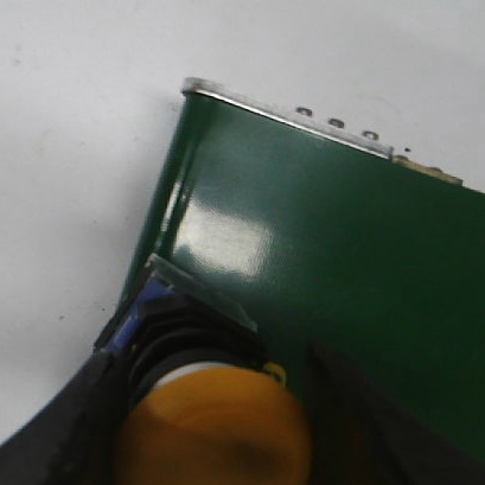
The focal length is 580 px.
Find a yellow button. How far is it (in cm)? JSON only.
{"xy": [214, 450], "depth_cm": 10.3}
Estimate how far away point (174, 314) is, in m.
0.149
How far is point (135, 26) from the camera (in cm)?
27.0
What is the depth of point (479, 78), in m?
0.301
